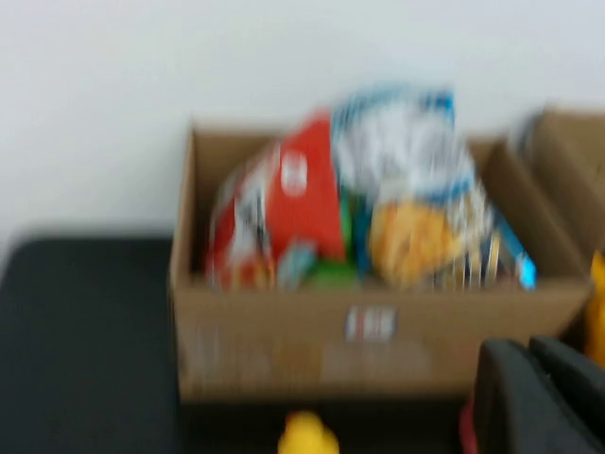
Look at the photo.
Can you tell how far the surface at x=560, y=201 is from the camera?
Roughly 51.6 centimetres.
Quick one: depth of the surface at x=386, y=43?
50.1 centimetres or so.
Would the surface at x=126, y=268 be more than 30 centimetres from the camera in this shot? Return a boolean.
True
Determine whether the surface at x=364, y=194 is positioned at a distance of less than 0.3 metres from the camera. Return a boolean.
False
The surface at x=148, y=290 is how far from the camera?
The surface at x=148, y=290 sits about 56.4 centimetres away.
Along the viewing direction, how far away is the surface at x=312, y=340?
Around 44.2 centimetres.
